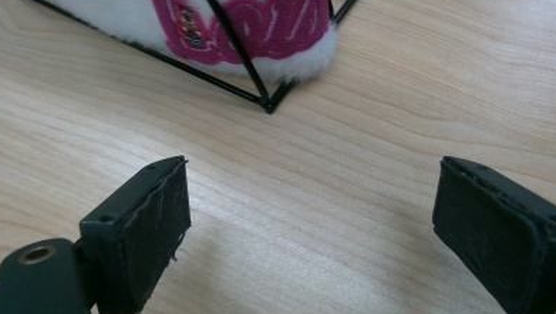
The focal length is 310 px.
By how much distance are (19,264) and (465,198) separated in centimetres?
9.5

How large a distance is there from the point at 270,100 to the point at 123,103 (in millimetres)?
68

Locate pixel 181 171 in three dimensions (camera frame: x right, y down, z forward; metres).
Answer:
(-0.026, 0.004, 0.085)

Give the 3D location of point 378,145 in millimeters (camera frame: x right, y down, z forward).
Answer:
(41, -5, 126)

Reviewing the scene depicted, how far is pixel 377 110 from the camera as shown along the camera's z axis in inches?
5.30

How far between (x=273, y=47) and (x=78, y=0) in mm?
100

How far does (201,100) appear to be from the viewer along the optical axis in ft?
0.463

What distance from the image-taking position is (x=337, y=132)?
13.0cm

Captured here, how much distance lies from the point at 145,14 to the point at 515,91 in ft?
0.547

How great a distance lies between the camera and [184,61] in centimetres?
15.3

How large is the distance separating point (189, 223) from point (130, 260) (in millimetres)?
47

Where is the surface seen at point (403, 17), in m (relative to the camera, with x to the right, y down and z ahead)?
(0.068, -0.076, 0.165)

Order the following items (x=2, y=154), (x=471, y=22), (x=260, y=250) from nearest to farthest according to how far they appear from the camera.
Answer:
(x=260, y=250)
(x=2, y=154)
(x=471, y=22)

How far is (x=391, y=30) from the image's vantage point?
160 mm

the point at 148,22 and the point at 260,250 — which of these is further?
the point at 148,22

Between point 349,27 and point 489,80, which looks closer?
point 489,80

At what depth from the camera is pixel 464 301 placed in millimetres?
96

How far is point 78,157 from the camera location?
129 millimetres

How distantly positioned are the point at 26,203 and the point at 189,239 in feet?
0.217

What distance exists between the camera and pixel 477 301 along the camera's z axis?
0.315 feet

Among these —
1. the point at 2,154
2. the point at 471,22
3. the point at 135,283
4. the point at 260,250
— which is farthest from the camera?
the point at 471,22

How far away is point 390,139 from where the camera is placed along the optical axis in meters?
0.127
